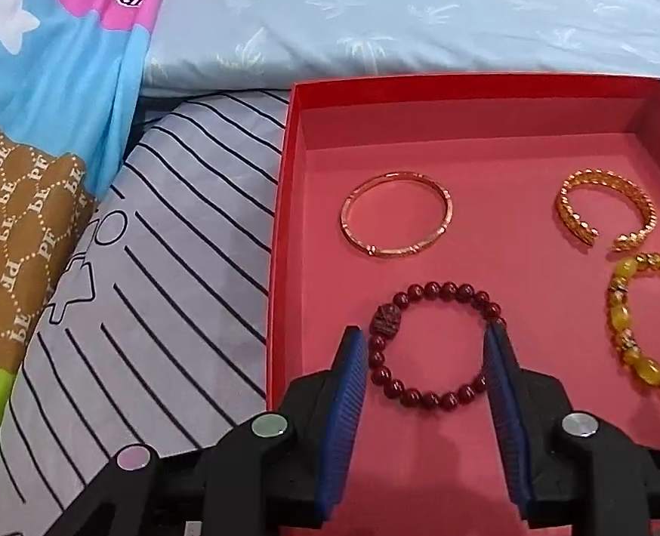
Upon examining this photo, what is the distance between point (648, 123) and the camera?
0.810 ft

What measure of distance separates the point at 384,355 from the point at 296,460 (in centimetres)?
12.2

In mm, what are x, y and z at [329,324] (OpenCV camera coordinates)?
(-1, 25, 210)

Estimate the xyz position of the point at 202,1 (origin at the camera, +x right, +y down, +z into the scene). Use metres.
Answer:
(-0.126, -0.231, 0.357)

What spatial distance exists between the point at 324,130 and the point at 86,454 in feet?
0.718

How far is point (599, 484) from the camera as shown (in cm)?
5.8

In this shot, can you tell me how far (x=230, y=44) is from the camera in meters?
0.305

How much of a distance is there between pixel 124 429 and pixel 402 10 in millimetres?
334

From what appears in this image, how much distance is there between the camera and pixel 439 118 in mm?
261

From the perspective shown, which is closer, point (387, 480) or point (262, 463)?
point (262, 463)

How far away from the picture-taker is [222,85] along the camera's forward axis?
12.40 inches

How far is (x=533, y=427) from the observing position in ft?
0.254

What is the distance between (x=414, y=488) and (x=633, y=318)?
0.425ft

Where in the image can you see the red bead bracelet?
(435, 353)

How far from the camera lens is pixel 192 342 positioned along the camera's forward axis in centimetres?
21.2

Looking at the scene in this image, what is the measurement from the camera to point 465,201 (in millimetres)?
243

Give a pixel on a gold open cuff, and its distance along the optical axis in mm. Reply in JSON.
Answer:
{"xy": [609, 210], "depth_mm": 227}

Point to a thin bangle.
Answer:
(397, 217)

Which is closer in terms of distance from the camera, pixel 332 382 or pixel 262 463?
pixel 262 463

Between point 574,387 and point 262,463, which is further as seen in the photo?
point 574,387
